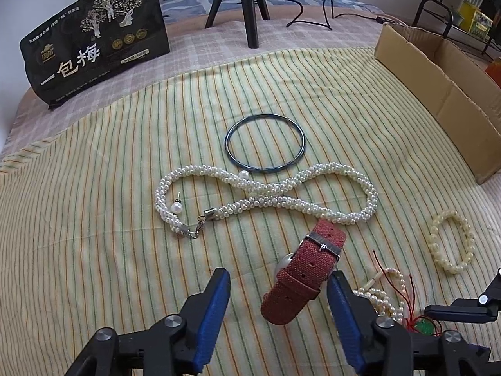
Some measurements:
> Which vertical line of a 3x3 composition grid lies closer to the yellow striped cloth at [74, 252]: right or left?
left
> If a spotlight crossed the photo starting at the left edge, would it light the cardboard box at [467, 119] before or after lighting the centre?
after
